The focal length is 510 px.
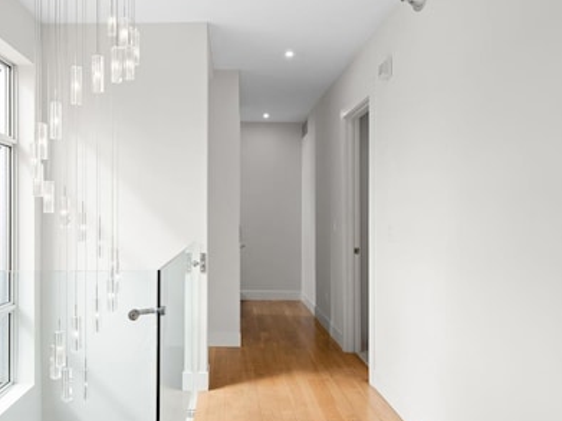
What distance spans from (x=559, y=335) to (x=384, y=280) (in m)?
1.89

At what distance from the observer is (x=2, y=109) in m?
3.25

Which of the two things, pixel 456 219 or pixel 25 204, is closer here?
pixel 456 219

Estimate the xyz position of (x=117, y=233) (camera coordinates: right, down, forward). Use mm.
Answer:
(-1190, 167, 3574)

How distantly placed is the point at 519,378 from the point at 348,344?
2950mm

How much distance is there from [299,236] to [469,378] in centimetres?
517

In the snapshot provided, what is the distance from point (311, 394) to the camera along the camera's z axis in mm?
3641

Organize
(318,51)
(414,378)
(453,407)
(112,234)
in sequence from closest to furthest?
(453,407) < (414,378) < (112,234) < (318,51)

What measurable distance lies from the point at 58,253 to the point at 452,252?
8.48 ft

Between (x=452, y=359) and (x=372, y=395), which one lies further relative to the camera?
(x=372, y=395)

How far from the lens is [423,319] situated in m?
2.93

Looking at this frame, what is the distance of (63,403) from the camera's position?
2279 millimetres

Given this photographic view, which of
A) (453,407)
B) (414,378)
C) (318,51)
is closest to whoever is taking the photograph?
(453,407)

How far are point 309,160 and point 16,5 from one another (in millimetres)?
4340

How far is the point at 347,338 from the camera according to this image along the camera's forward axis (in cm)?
489

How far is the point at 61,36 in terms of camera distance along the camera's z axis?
11.6 feet

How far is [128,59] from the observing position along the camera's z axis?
244 cm

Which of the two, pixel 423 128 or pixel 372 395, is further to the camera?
pixel 372 395

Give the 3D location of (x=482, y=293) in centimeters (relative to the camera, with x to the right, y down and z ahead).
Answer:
(86, 36, 228)

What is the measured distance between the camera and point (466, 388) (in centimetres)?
241

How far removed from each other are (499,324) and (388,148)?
1.68m

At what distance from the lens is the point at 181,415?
2.56 metres

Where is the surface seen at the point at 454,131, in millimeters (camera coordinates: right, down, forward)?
(830, -380, 2567)
